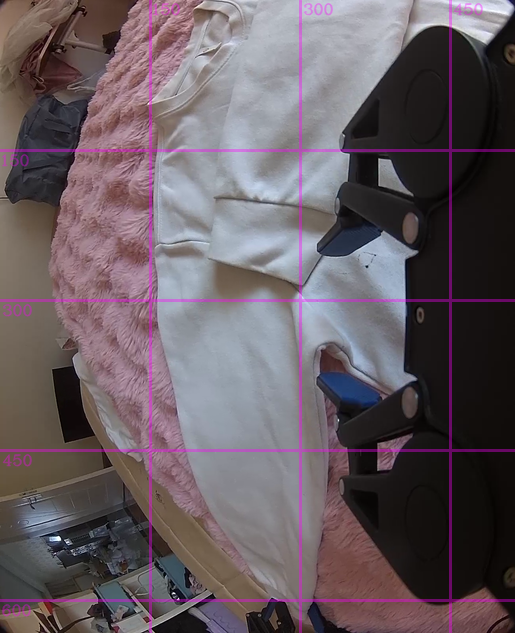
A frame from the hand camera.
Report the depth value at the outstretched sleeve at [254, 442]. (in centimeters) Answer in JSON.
{"estimate_cm": 23.9}

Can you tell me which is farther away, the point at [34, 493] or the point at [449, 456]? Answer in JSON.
{"estimate": "point at [34, 493]"}

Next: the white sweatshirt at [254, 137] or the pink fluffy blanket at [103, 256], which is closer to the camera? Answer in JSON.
{"estimate": "white sweatshirt"}

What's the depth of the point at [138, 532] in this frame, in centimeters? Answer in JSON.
{"estimate_cm": 274.8}

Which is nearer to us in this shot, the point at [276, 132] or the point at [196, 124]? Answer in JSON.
{"estimate": "point at [276, 132]"}

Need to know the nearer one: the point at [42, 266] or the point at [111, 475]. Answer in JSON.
{"estimate": "point at [42, 266]"}

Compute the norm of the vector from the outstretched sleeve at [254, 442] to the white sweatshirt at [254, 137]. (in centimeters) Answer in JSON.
{"estimate_cm": 25.6}

